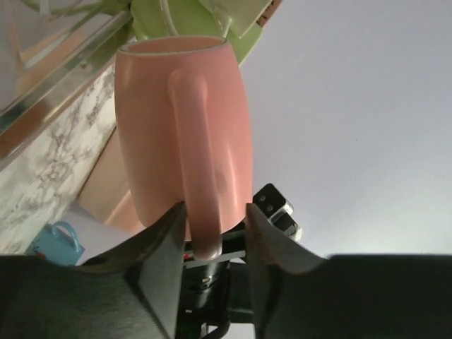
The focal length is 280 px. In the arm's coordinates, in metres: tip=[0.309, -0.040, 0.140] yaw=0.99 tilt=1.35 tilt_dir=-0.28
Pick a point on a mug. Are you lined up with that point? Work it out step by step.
Mug: pixel (176, 127)
Going straight down, the gripper lands at: (145, 164)
Offset right in the image: about 0.025 m
Offset up in the image: about 0.000 m
Image right, in the arm's axes = (cos(yaw), sin(yaw)) = (cos(0.99), sin(0.99)) = (0.549, 0.836)
Image up, in the arm's axes = (-sin(yaw), cos(yaw)) = (-0.836, 0.549)
Move = offset right * image right + offset up * image up = 0.025 * (0.549, 0.836) + 0.000 * (-0.836, 0.549) = (0.014, 0.021) m
New position = tip + move = (0.309, -0.040) + (0.014, 0.021) = (0.323, -0.019) m
Length of the move = sqrt(0.014^2 + 0.021^2) = 0.025 m
Lined up (within 0.02 m)? 0.025 >= 0.02, so no
